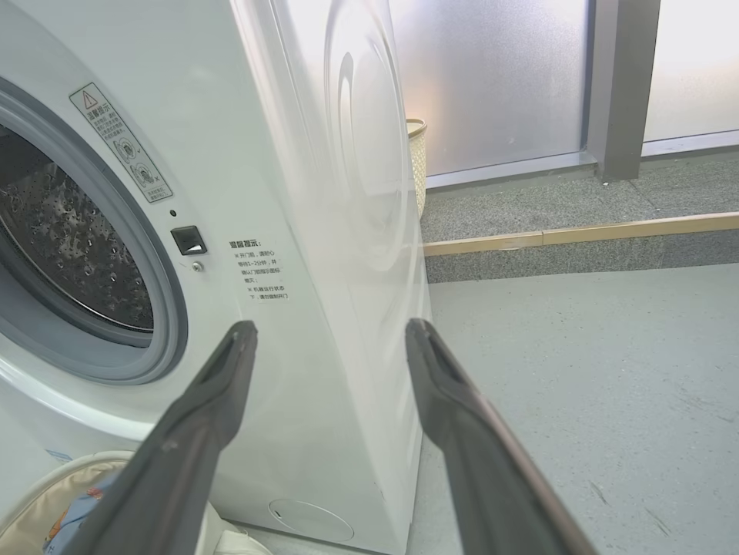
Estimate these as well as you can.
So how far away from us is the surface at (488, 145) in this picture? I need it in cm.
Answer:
100.7
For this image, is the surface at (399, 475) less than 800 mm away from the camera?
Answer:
Yes
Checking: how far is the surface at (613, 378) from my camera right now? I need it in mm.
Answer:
610
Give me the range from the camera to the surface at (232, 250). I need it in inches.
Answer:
8.8
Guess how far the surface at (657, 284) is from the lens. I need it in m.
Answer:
0.757
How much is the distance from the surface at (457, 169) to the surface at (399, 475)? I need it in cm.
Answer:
83.5
